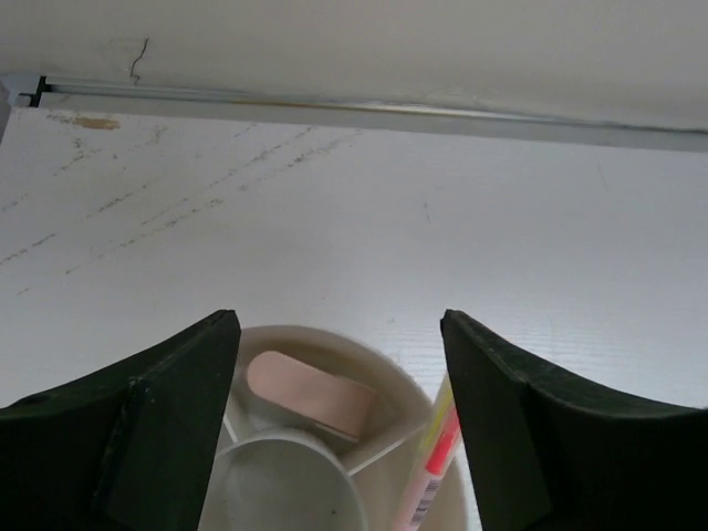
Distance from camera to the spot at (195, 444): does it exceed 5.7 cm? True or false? True
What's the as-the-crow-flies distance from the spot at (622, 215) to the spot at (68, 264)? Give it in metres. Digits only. 0.390
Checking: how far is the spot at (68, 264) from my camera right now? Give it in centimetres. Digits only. 27.0
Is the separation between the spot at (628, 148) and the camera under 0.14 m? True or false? False
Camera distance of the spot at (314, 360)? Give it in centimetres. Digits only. 18.8
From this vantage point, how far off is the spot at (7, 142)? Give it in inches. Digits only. 11.5
